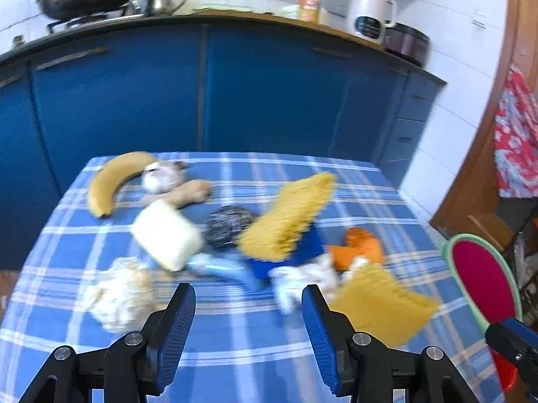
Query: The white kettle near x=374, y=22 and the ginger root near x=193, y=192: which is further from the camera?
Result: My answer is the white kettle.
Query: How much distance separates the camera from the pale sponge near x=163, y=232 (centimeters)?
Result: Looks like 24.8 centimeters.
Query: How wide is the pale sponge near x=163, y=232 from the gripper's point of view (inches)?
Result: Looks like 2.1 inches.
